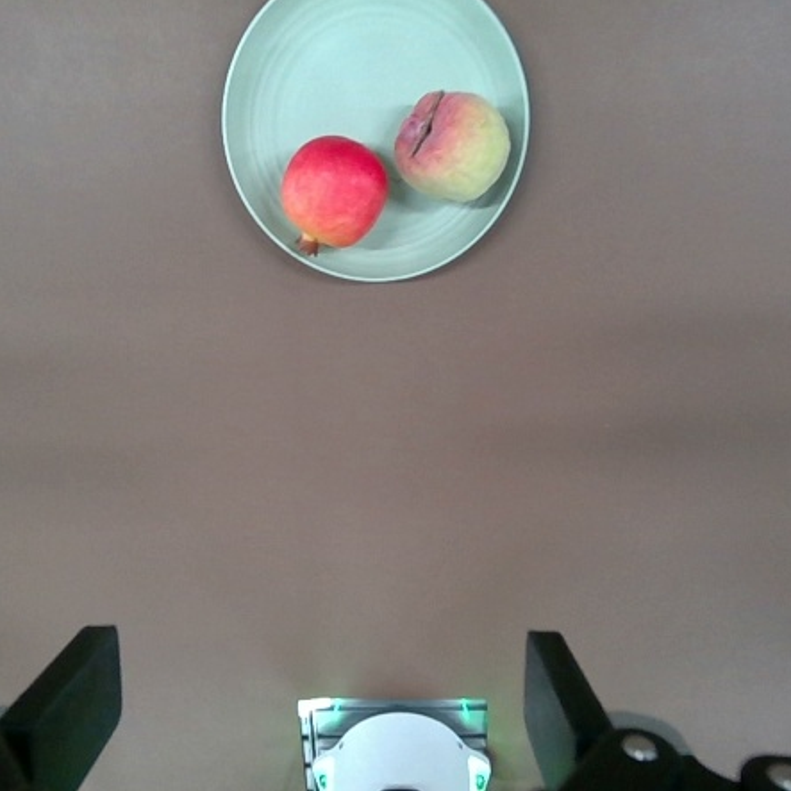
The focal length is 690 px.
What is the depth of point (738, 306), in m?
0.562
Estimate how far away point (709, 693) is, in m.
0.686
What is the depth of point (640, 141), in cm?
52.5
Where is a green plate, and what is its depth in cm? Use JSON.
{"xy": [340, 54], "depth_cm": 51.2}
